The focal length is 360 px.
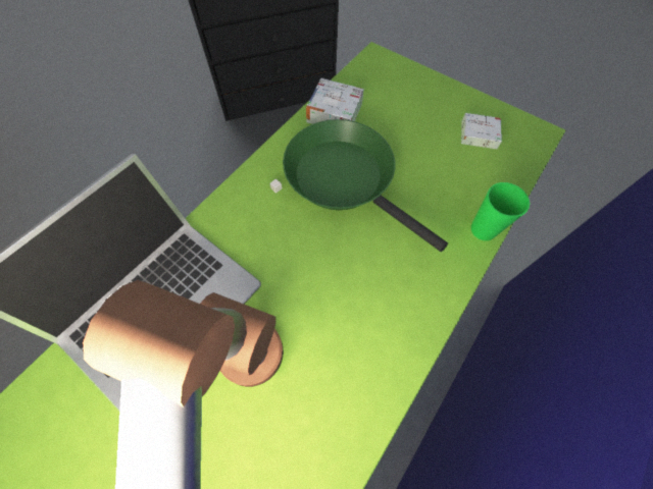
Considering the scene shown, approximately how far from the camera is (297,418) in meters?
0.593

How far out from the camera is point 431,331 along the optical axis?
65.9 cm

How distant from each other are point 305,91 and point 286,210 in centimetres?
136.4

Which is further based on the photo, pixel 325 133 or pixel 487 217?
pixel 325 133

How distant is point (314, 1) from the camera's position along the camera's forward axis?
5.040ft

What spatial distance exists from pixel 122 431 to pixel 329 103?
2.484 ft

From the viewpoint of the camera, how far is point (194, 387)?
1.002 feet

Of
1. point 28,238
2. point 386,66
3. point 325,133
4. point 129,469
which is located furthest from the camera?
point 386,66

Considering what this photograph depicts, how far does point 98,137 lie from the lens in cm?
187.0

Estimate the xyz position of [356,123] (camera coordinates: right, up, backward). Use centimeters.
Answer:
(6.8, 27.4, -82.8)

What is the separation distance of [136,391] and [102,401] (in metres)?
0.405

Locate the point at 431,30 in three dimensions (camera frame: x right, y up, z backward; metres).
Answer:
(0.660, 1.355, -2.301)

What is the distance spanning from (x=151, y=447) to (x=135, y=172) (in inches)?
18.22

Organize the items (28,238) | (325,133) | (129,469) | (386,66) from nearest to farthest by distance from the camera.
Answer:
(129,469) < (28,238) < (325,133) < (386,66)

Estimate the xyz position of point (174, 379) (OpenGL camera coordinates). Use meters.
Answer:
(-0.117, -0.104, -0.281)

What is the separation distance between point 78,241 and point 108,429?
0.996 ft

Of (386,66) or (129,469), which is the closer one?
(129,469)

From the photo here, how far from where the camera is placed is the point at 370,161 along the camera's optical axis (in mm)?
829

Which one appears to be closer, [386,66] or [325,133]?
[325,133]

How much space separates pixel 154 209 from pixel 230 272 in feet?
0.581

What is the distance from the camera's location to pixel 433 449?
108.9 centimetres

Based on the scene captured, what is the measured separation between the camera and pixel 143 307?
0.992 ft

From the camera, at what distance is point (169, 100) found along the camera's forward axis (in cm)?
199.5
